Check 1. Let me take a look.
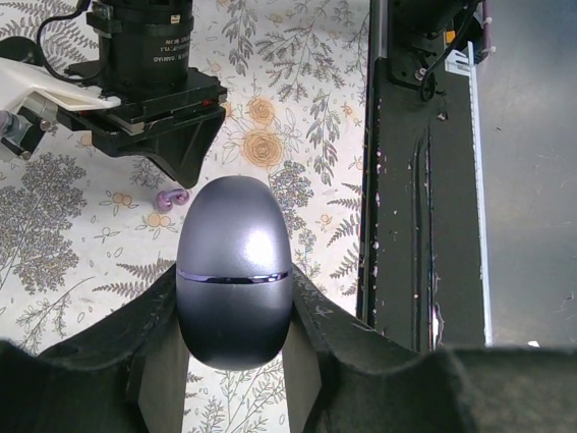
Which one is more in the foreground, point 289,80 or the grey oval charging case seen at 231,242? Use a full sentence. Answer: In the comparison between point 289,80 and the grey oval charging case seen at 231,242, the closer to the camera is the grey oval charging case seen at 231,242.
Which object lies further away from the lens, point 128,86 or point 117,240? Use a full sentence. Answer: Between point 128,86 and point 117,240, the greater distance from the camera belongs to point 117,240.
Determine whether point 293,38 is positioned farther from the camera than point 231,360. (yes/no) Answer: Yes
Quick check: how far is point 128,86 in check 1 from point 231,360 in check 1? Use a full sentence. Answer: Measured in 3D, the distance from point 128,86 in check 1 to point 231,360 in check 1 is 8.3 inches.
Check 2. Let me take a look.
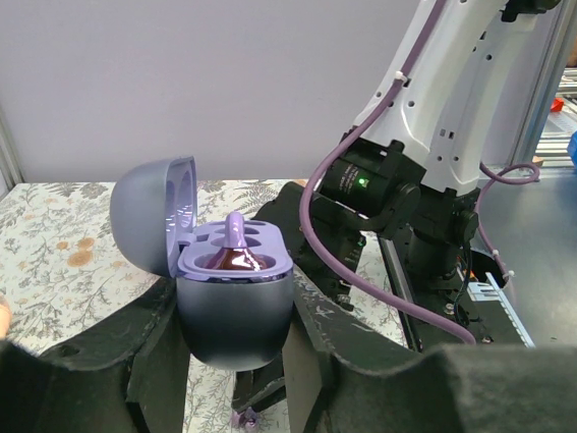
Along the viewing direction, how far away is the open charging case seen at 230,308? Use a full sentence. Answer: The open charging case seen at 230,308 has a depth from the camera of 4.2 inches.
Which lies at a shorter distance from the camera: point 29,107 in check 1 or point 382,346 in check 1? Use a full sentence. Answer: Between point 29,107 in check 1 and point 382,346 in check 1, the one closer to the camera is point 382,346 in check 1.
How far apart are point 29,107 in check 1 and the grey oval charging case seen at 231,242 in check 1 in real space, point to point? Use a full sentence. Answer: distance from point 29,107 in check 1 to the grey oval charging case seen at 231,242 in check 1 is roughly 7.0 inches
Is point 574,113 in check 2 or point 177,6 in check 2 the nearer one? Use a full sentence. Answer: Weighing point 574,113 in check 2 against point 177,6 in check 2 for camera distance, the nearer is point 177,6 in check 2.
